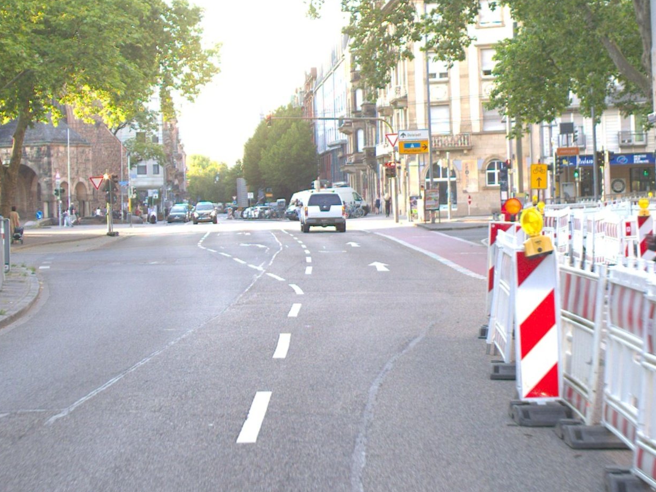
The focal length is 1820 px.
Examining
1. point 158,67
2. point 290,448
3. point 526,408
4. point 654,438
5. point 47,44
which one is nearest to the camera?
point 654,438

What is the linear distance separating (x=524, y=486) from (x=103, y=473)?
7.92 ft

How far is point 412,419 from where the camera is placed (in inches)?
511

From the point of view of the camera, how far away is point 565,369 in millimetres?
12373

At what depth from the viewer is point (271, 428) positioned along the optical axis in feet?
40.8

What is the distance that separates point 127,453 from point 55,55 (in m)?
59.5

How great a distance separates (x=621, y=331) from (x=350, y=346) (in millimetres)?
8217

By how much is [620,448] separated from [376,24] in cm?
4646

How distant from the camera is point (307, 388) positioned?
15.1m

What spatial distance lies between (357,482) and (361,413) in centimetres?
319

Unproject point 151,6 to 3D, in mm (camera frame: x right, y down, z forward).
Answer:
(-6739, -9131, 69627)

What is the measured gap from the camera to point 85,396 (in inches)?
572

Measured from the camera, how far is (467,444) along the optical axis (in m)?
11.7

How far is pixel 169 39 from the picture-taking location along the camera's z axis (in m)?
79.6

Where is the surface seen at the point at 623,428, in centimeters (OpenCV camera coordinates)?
(179, 109, 1105)

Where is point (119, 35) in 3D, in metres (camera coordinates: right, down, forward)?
(-8.93, -9.00, 78.10)

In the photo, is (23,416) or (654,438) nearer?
(654,438)

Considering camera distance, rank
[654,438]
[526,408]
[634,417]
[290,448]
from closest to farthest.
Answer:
[654,438]
[634,417]
[290,448]
[526,408]

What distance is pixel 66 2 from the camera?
232 ft

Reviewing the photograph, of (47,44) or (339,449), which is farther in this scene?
(47,44)

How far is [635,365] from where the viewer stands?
1086 cm

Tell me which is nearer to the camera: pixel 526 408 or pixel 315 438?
pixel 315 438

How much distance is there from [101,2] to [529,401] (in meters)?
55.5
